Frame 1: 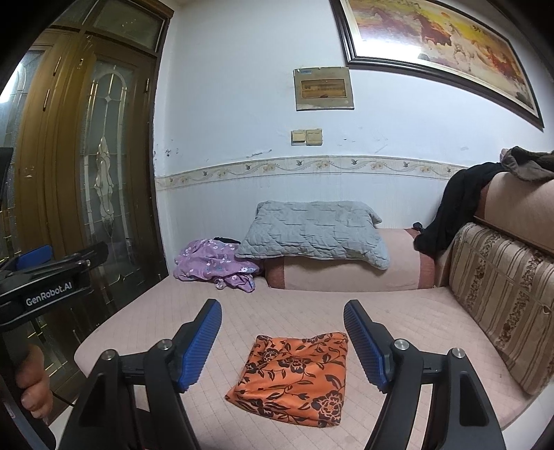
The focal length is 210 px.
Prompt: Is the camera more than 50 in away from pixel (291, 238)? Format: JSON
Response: {"value": false}

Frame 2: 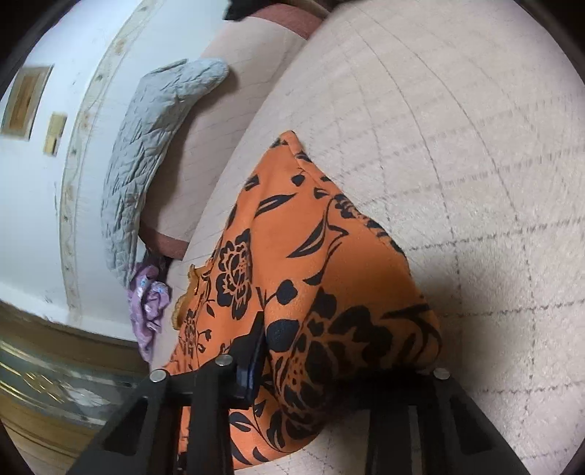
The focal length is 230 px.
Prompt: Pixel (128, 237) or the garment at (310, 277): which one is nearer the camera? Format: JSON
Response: {"value": "garment at (310, 277)"}

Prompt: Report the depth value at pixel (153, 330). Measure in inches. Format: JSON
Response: {"value_in": 25.0}

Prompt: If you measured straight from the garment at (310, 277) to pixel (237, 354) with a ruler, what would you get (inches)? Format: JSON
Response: {"value_in": 1.9}

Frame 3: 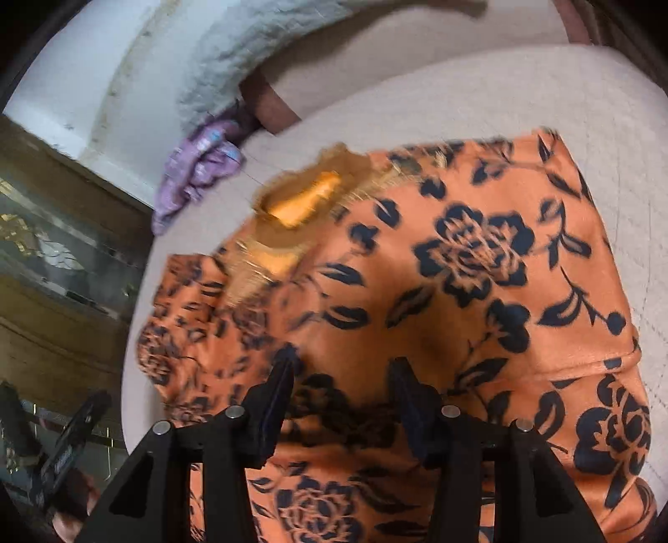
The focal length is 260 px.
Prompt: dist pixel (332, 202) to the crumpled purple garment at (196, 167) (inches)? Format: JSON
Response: {"value_in": 16.3}

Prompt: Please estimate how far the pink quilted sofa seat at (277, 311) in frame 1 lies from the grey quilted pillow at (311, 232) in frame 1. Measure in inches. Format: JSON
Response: {"value_in": 13.9}

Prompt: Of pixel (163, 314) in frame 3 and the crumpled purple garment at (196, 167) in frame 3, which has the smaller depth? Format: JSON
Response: {"value": "pixel (163, 314) in frame 3"}

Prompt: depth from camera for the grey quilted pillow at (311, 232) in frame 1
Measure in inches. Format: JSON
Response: {"value_in": 34.8}

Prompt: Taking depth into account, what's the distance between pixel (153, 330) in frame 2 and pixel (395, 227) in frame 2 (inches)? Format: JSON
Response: {"value_in": 31.6}

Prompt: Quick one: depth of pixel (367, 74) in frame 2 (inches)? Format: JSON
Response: {"value_in": 6.3}

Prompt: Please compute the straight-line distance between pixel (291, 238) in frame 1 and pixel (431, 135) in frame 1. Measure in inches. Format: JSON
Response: {"value_in": 40.5}

